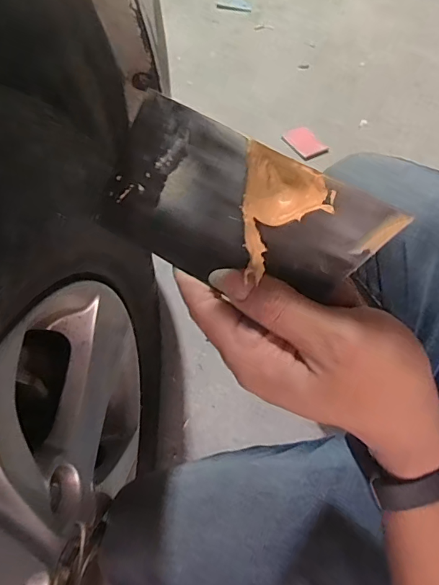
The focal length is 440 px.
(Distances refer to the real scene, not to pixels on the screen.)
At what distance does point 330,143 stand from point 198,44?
0.56 metres

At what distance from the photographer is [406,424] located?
0.19 meters

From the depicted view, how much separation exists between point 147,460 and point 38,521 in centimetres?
20.7

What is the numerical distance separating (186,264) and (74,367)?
164mm

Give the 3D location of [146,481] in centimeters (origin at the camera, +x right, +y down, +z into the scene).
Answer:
(-7.2, 18.6, 43.1)

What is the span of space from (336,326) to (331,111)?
109.3 centimetres

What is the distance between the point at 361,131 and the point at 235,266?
1.02 meters

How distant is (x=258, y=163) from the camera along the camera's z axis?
0.675 ft

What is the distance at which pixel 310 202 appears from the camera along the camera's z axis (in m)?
0.20

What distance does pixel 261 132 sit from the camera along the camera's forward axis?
108.2 cm

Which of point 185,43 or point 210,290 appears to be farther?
point 185,43

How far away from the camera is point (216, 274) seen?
0.728 ft

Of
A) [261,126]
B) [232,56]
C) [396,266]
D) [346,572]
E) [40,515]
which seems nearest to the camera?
[40,515]

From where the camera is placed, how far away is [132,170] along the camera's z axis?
0.23 m

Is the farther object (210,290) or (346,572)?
(346,572)

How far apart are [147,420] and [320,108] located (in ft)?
3.17

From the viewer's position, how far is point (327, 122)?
111.4cm

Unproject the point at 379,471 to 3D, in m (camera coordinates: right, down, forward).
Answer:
(0.077, 0.087, 0.212)

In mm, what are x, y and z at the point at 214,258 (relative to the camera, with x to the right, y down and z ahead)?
(-2, -17, 224)

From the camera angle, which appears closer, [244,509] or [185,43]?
[244,509]

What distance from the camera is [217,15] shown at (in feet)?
4.65

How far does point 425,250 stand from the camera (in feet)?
1.53

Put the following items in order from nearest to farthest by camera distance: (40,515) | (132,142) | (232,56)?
(132,142) → (40,515) → (232,56)
